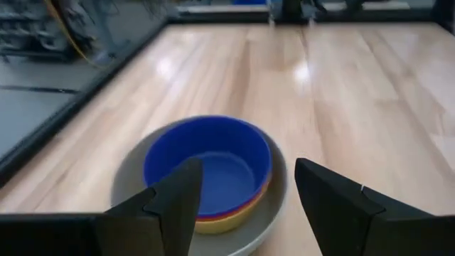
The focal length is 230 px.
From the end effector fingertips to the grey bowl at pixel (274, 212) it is 3 inches.
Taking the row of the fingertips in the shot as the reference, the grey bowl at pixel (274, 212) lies below it.
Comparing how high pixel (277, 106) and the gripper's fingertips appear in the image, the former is higher.
